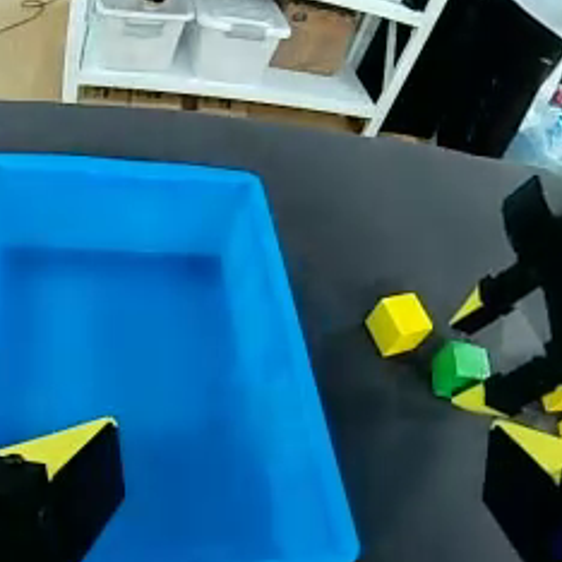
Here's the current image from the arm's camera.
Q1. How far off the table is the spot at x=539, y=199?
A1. Its height is 6.0 inches.

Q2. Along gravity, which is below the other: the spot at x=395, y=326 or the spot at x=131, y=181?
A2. The spot at x=395, y=326 is lower.

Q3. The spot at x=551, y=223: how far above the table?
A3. It's 5.8 inches up.

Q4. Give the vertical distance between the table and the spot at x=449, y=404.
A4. Its height is 0.0 inches.

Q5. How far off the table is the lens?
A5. The camera is at 10.4 inches.

